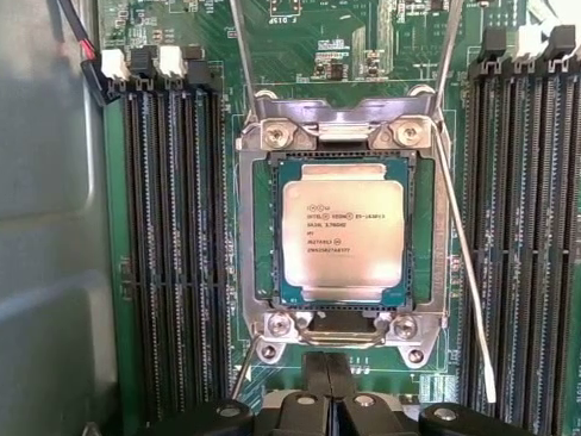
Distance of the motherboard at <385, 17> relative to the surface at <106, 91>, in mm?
Close to 104 mm.
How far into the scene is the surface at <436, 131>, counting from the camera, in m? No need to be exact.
Close to 0.17 m.
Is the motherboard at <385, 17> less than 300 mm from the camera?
Yep
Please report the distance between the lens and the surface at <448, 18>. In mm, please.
Estimated at 166 mm.
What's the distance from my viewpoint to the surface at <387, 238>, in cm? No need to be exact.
The camera is 17 cm from the surface at <387, 238>.
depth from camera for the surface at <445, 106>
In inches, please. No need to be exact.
Somewhere near 7 in.
